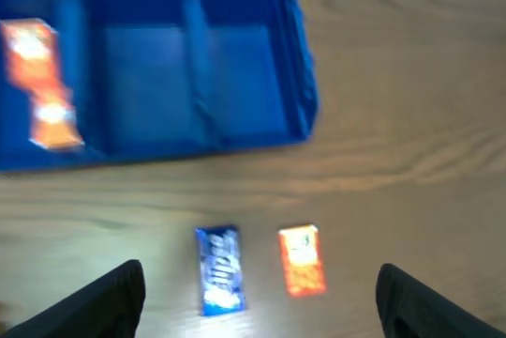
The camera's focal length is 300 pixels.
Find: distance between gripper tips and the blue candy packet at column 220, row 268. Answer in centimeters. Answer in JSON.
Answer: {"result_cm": 17.4}
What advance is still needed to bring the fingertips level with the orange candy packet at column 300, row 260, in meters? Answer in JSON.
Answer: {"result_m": 0.148}
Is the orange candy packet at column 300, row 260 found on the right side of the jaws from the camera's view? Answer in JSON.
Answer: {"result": true}
